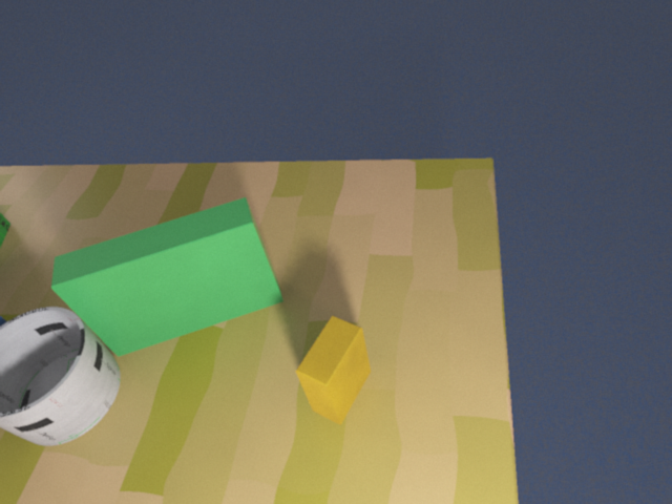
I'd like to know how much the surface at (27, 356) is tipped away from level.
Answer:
87 degrees.
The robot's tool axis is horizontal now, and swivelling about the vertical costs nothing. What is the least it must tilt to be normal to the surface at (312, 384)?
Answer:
1 degree.
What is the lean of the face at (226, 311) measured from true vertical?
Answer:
0 degrees.
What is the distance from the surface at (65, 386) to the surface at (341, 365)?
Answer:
0.205 m.
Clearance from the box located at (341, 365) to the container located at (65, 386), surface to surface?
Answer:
0.169 m.
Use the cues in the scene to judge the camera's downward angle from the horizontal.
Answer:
49 degrees.
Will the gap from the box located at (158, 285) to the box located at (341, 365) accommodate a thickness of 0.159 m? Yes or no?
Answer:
No.
